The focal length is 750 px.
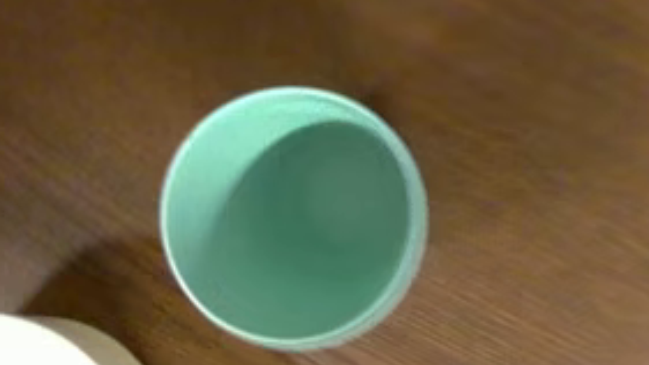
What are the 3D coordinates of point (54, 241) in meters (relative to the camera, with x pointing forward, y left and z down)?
(0.335, 0.111, 0.026)

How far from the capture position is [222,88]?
12.44 inches

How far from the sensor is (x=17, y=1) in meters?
0.335

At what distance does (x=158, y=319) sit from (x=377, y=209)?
105 mm

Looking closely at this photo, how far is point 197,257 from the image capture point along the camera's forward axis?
0.241 metres

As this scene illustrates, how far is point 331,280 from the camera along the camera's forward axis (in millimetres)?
293

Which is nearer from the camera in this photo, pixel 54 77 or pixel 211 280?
pixel 211 280

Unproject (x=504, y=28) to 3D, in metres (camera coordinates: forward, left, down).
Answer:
(0.289, -0.070, -0.059)

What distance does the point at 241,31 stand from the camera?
12.35 inches

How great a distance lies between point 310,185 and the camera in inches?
11.99

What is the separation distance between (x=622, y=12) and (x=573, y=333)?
0.127m

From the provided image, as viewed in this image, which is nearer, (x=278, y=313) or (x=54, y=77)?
(x=278, y=313)

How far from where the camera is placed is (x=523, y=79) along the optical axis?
288 millimetres

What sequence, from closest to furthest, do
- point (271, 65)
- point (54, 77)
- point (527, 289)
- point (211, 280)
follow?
point (211, 280), point (527, 289), point (271, 65), point (54, 77)

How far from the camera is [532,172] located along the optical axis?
28.8 cm

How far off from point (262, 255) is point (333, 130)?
0.176 ft

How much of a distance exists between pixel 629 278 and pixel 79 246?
0.227m

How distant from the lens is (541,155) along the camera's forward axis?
0.942ft

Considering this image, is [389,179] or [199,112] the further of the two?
[199,112]

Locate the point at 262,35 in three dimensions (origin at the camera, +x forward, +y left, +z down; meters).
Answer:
(0.312, 0.023, -0.058)

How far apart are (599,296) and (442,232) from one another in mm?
68

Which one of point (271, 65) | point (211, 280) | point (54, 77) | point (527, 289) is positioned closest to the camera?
point (211, 280)

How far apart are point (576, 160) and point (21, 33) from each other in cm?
23.0
